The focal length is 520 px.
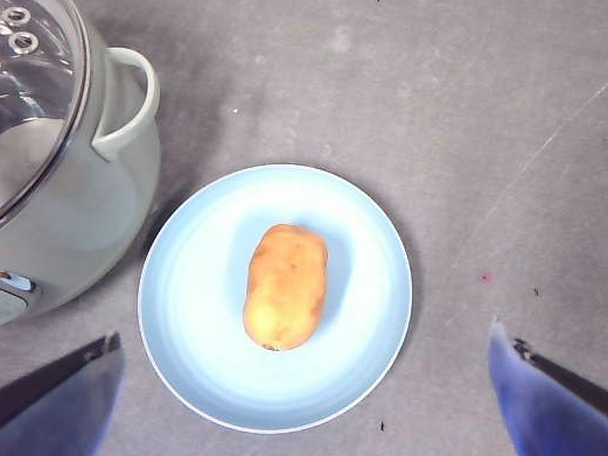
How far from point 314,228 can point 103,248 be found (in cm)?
15.7

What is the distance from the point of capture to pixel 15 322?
0.417 metres

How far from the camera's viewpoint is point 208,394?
376mm

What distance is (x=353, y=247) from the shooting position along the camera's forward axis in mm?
408

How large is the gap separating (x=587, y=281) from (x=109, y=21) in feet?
1.574

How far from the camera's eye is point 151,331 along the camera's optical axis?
384 millimetres

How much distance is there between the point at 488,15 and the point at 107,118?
339 mm

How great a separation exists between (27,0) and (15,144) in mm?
135

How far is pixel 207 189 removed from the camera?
0.415 meters

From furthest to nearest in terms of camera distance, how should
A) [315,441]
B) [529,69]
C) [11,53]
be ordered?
[529,69]
[11,53]
[315,441]

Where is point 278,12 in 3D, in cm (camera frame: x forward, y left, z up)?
(50.1, 2.4, 20.2)

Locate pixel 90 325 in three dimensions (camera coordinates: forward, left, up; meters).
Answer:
(0.411, 0.166, -0.077)

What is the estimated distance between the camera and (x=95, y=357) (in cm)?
10.8

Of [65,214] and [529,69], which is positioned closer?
[65,214]

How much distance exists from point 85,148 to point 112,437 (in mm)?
208

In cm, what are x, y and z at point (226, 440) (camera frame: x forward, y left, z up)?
(8.0, 1.2, -3.3)

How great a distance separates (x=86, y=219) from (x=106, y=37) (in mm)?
241

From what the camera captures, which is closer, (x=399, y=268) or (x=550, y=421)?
(x=550, y=421)

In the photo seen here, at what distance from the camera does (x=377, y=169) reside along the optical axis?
0.434 meters

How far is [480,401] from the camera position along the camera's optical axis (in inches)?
14.34

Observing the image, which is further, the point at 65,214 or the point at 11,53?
the point at 11,53

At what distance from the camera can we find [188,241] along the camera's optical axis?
1.357 feet

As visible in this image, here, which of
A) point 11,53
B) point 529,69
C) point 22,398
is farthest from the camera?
point 529,69
